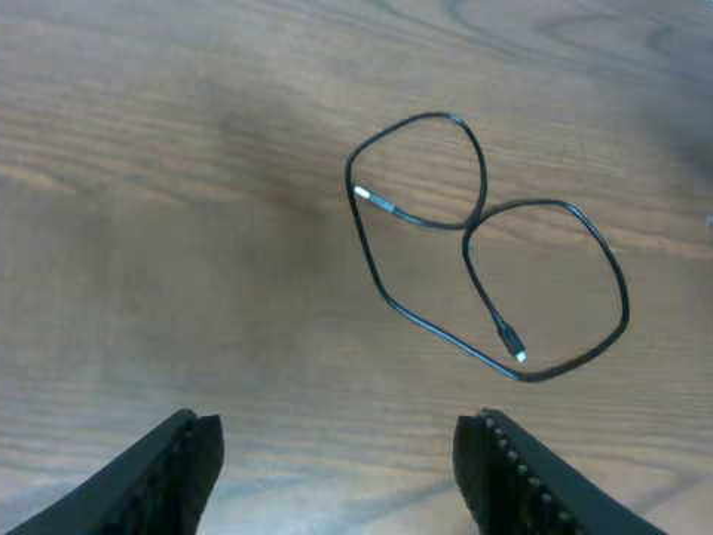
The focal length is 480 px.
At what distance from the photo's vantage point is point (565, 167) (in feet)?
1.454

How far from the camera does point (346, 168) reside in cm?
38.4

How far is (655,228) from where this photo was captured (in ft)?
1.466

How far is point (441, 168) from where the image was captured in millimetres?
409

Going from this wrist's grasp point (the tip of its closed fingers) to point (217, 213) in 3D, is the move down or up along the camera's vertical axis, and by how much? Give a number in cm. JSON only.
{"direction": "up", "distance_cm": 7.3}

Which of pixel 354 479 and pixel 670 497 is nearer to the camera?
pixel 354 479

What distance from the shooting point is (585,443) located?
36.1 cm

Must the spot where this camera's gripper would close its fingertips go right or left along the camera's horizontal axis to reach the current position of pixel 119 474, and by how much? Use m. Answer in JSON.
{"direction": "left", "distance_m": 0.030}

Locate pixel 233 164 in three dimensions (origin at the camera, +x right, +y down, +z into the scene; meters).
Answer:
(-0.093, -0.078, 0.363)

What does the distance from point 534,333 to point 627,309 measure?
9.3 centimetres

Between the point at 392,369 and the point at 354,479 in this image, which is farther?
the point at 392,369

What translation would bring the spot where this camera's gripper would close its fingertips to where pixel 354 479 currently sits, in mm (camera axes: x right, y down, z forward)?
(2, 103, 217)

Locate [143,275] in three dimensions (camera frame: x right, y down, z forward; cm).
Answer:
(-14.4, 0.5, 32.0)

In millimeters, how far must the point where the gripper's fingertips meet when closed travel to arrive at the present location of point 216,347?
240

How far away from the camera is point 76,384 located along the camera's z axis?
289 millimetres

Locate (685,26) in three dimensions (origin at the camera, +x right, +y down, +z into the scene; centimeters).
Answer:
(37.5, -27.6, 55.8)

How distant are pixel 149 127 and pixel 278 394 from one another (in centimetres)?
21.9

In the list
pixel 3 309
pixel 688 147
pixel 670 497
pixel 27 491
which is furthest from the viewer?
pixel 688 147

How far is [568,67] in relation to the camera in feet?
1.600

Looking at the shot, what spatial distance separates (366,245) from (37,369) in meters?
0.231

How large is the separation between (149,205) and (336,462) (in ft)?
0.715

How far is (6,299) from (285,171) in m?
0.206

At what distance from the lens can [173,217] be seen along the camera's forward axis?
33.8 centimetres

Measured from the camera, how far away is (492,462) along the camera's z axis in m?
0.090

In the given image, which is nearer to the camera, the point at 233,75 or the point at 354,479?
the point at 354,479

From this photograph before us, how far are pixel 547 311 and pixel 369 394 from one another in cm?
16.3

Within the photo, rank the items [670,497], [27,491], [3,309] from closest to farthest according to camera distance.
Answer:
[27,491], [3,309], [670,497]
